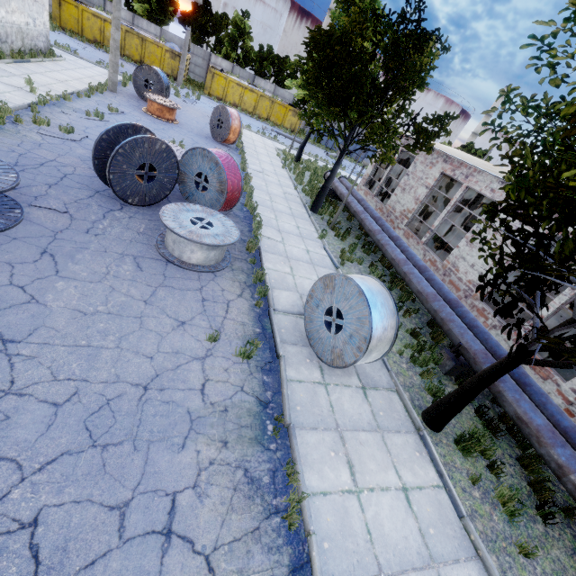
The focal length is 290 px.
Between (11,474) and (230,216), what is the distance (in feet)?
29.5

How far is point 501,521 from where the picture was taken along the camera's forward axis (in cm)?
535

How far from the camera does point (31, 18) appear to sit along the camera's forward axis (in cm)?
1602

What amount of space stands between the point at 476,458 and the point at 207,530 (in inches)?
231

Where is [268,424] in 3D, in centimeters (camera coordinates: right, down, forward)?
(-34, 237, 500)

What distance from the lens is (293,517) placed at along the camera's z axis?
3.92m

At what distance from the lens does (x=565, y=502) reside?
20.9 ft

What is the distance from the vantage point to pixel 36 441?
3596 mm

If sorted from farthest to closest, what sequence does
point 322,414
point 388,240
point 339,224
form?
point 339,224
point 388,240
point 322,414

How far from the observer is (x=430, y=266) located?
13.7m

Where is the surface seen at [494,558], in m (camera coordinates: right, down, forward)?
(3.42, 4.47, 4.76)

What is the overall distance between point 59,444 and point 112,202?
6879mm

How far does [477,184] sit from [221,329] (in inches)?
495

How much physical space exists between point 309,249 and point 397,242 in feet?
14.2

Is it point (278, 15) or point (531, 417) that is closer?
point (531, 417)

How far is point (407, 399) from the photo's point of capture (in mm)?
6684

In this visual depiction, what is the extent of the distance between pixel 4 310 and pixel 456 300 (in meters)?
11.5

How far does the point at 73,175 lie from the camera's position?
866 cm

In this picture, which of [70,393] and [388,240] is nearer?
[70,393]

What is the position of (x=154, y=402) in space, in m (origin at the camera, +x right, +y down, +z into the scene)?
(-2.10, 1.80, 4.52)

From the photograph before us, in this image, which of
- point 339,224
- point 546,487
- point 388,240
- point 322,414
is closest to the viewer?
point 322,414

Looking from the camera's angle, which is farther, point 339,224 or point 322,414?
point 339,224

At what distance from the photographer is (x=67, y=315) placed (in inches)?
200
